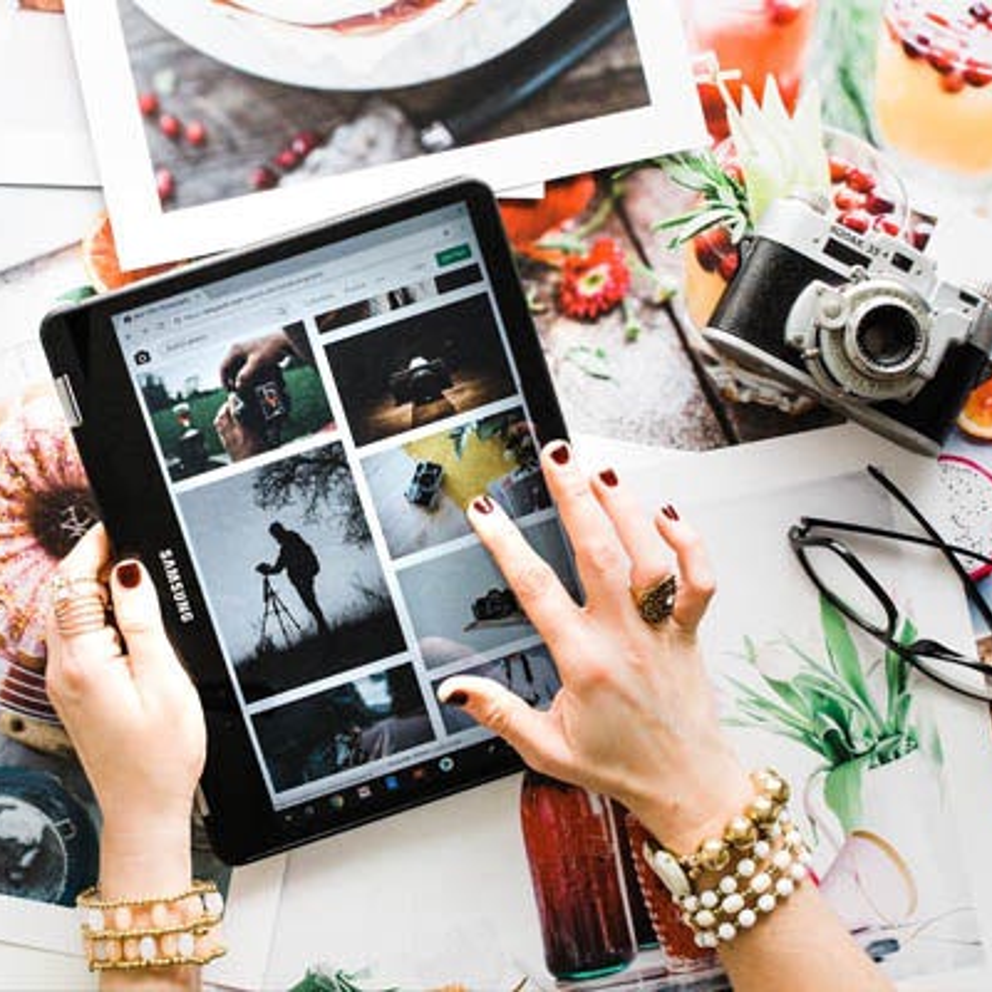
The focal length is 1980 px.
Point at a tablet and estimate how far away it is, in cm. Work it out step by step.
Location: (326, 499)
Edges: (316, 231), (341, 827)
Apparent span = √((341 − 316)² + (827 − 231)²) = 597 px
Physical span ≈ 27.4 cm
Depth = focal length × physical span / apparent span = 1980 × 27.4 / 597 = 90.9 cm
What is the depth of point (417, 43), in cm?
95.8
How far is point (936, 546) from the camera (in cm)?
95.6
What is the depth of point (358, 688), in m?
0.919
